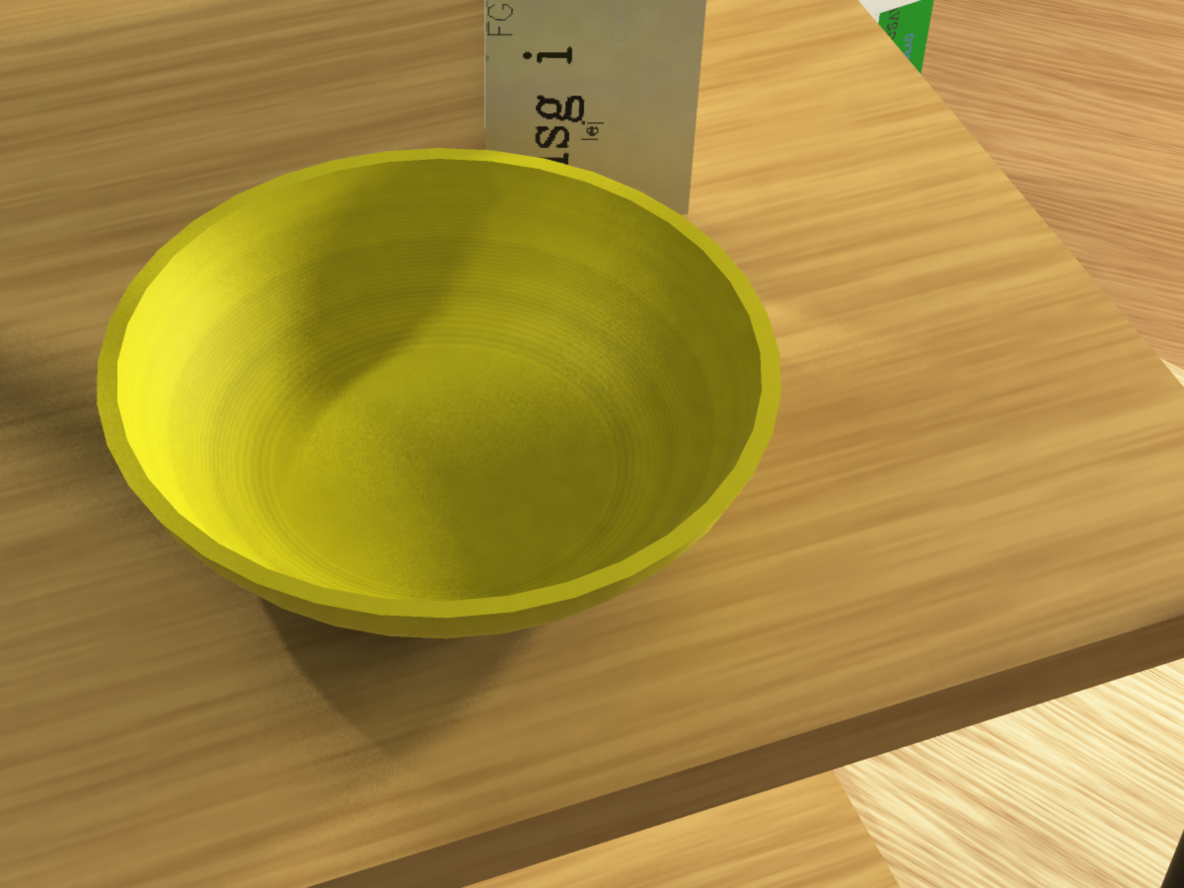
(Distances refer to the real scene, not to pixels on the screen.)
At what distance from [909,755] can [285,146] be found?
277 mm

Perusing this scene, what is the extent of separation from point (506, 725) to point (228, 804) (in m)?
0.042

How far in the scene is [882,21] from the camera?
2.208 feet

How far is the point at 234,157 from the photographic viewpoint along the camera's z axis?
409mm

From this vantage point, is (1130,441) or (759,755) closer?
(759,755)

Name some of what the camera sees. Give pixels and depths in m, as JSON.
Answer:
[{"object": "bowl", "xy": [439, 390], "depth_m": 0.361}]

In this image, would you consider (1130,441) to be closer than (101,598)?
No

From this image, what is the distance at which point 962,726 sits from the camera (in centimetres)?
33.5

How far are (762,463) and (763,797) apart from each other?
23.4 cm

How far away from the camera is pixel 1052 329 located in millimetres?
383

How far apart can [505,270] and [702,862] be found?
23.5 cm

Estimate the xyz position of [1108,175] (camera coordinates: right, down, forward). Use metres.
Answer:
(0.188, -0.098, 0.789)

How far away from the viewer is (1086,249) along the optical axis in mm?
759

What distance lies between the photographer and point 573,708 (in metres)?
0.320

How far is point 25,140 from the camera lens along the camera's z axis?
41.1 centimetres

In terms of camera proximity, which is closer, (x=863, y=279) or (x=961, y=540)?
(x=961, y=540)

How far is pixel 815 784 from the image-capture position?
0.575 meters

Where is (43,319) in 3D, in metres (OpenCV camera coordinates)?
(-0.095, -0.022, 0.376)
